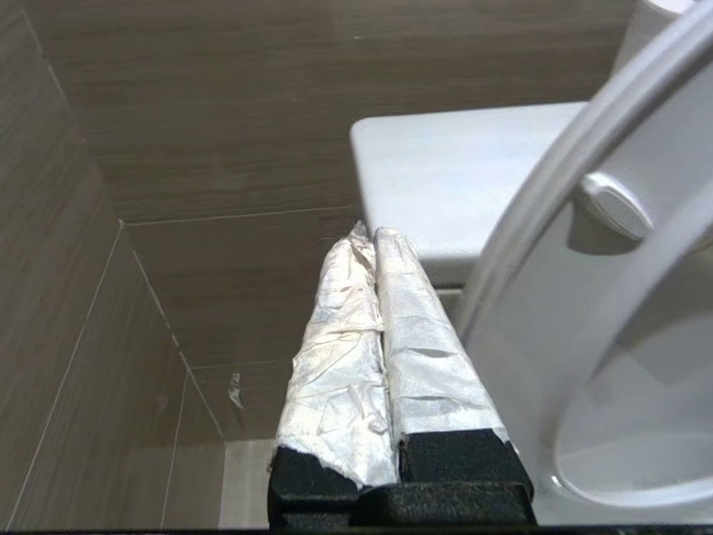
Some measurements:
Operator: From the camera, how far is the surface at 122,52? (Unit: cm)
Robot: 48 cm
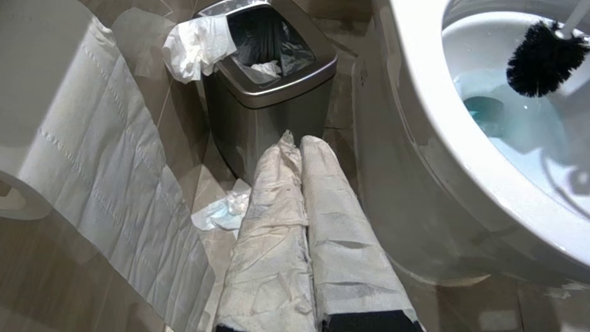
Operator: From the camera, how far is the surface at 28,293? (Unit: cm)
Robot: 32 cm
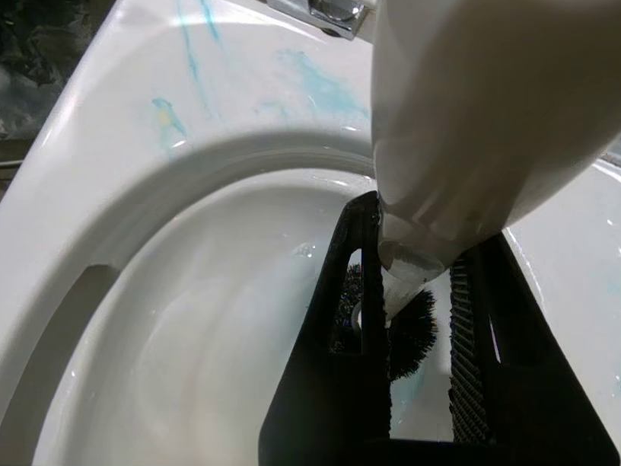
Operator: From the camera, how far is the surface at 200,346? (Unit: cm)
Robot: 40 cm
